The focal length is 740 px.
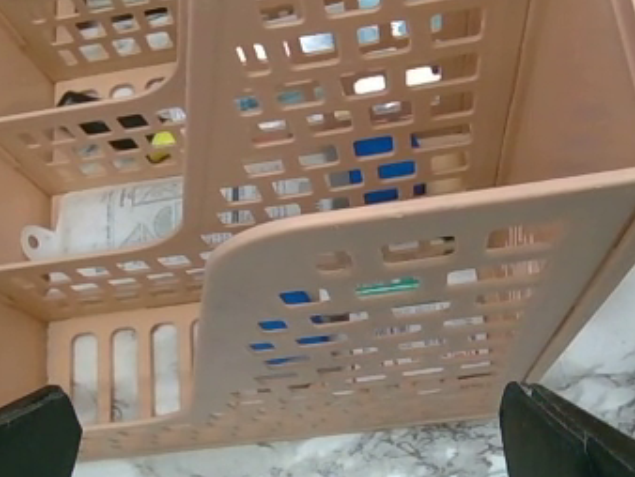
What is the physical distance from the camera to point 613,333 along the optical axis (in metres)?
0.379

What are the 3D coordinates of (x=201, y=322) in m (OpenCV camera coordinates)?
(-0.028, 0.020, 0.176)

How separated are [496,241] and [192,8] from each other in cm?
9.9

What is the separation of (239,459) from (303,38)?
244 mm

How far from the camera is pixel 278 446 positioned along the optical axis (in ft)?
1.257

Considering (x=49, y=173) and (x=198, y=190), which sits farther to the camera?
(x=49, y=173)

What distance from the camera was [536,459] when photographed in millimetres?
125

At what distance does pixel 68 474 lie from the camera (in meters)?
0.141

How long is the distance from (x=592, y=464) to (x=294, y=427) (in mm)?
258

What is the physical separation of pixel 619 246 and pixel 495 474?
0.246 m

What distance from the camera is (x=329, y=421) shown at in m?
0.342

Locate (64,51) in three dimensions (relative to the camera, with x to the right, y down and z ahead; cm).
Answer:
(-15.4, -11.3, 46.1)

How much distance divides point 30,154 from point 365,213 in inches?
12.93

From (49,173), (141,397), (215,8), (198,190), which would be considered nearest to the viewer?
(215,8)

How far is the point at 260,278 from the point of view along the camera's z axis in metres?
0.150

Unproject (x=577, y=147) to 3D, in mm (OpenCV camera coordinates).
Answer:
(62, -22, 179)

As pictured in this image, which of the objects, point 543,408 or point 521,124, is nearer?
point 543,408

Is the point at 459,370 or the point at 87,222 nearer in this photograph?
the point at 459,370

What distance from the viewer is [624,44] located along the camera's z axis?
13.9 cm

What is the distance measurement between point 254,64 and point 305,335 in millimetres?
80

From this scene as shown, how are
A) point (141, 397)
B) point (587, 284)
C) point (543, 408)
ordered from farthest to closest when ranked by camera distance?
point (141, 397)
point (587, 284)
point (543, 408)

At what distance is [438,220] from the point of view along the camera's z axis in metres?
0.130

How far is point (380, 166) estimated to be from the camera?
0.922 feet
